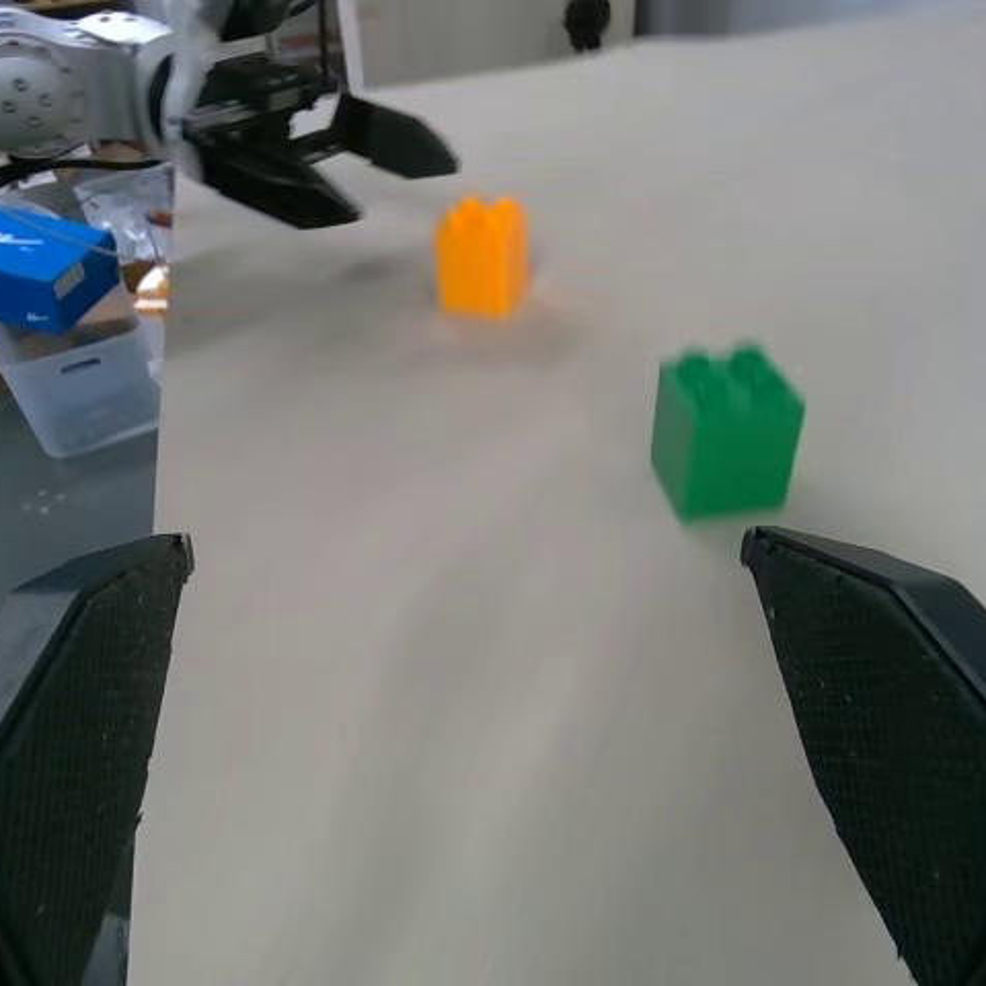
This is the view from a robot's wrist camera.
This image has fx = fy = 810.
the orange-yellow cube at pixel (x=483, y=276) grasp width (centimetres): 3.8
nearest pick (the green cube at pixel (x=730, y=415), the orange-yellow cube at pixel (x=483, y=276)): green cube
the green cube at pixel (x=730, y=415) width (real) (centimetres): 4.4
